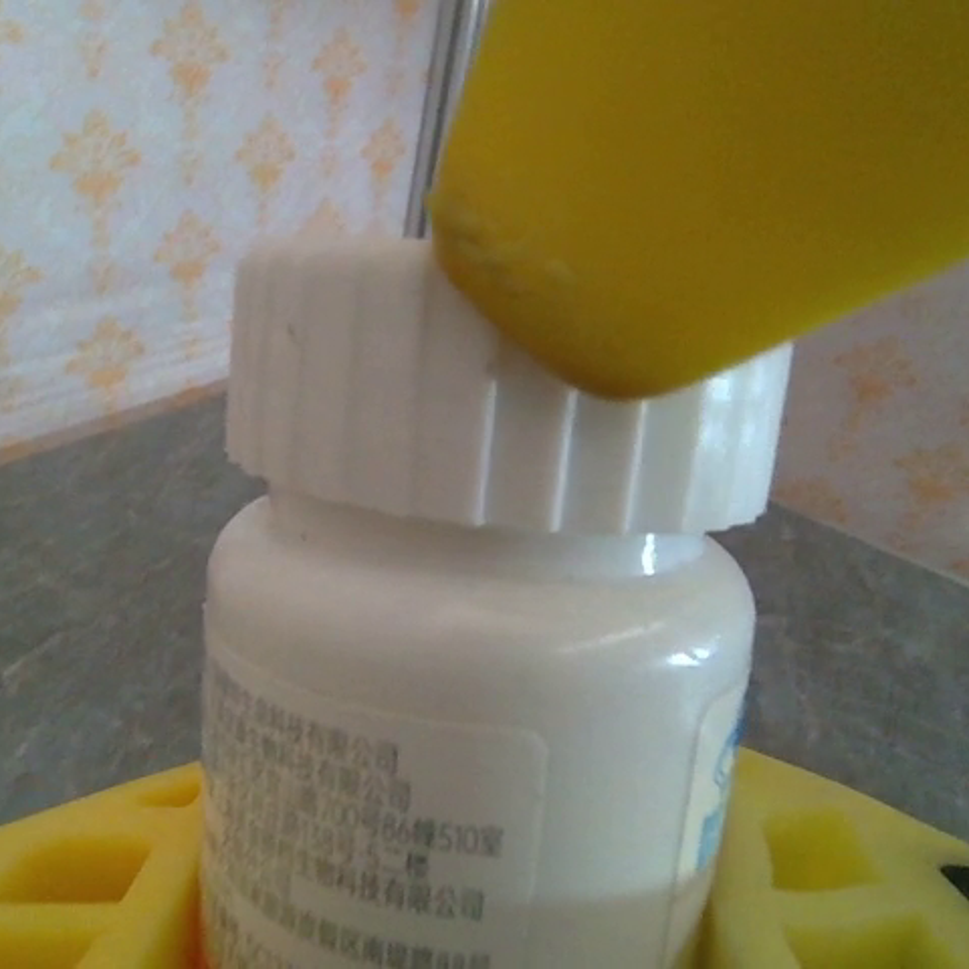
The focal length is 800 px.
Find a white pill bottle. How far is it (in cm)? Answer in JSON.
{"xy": [469, 749], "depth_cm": 5.1}
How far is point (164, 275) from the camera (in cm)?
53.8
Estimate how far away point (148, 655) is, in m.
0.354
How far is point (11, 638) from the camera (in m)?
0.346
